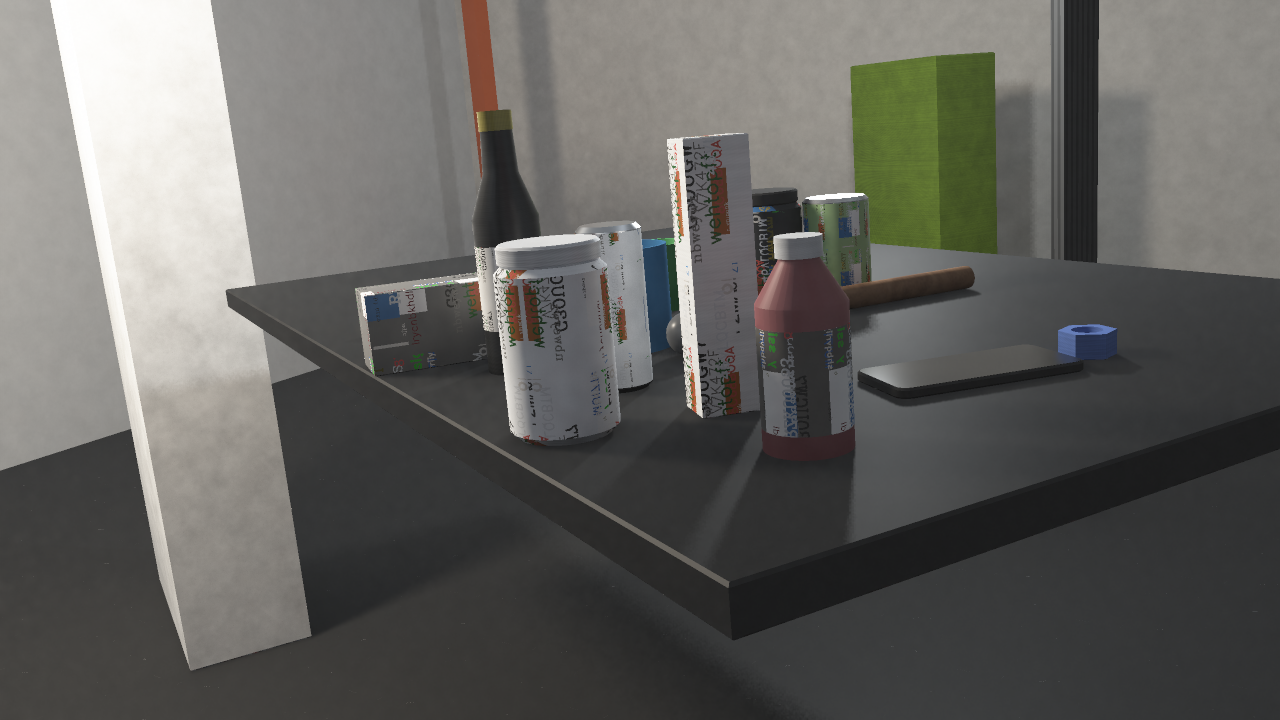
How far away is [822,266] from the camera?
2.209 feet

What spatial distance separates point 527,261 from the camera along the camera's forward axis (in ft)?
2.38

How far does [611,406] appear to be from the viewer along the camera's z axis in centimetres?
76.4

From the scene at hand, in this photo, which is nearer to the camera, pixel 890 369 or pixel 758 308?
pixel 758 308

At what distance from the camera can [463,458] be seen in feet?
2.73

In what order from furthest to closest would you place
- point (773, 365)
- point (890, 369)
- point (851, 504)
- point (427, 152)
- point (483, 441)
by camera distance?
1. point (427, 152)
2. point (890, 369)
3. point (483, 441)
4. point (773, 365)
5. point (851, 504)

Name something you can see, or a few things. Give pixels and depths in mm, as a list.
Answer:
- can (842,234): 1217 mm
- bottle (804,355): 665 mm

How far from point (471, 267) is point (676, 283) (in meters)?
0.65

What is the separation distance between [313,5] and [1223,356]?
13.996 feet

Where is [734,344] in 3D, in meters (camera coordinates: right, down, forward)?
(0.067, -0.011, 0.786)

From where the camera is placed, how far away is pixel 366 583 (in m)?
2.30

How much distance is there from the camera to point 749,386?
79.5 cm

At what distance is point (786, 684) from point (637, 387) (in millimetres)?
1030

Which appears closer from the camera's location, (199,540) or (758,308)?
(758,308)

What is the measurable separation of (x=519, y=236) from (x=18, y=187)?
3100 mm

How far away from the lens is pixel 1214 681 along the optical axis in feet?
5.45

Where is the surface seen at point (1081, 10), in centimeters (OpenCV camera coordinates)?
(85.9, -68.0, 214.0)

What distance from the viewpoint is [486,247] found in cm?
96.1
